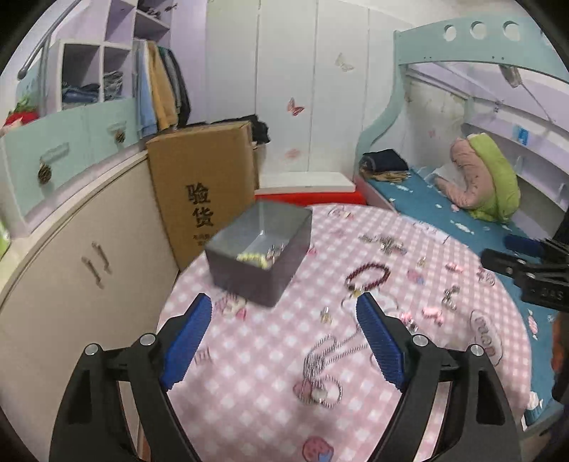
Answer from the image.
[INFO] distance the tall brown cardboard box at (202, 184) to the round bench at (249, 376) (cm): 84.2
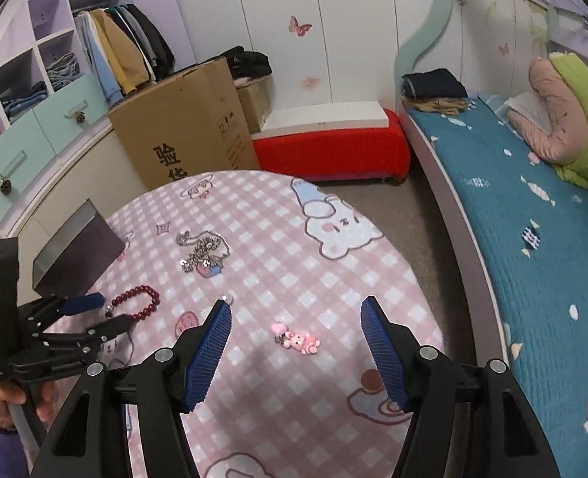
[INFO] distance the surface at (228, 277) to the surface at (310, 100) (cm): 138.7
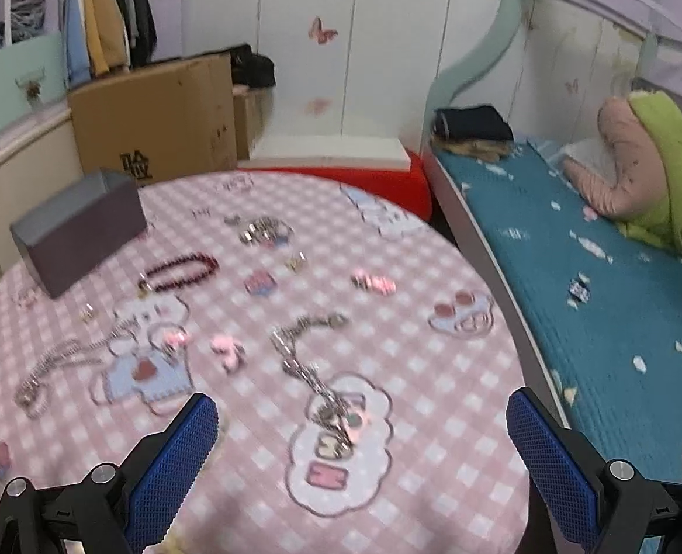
[INFO] distance the surface at (557, 196) to the pink checked cloth at (422, 493) (cm): 132.9
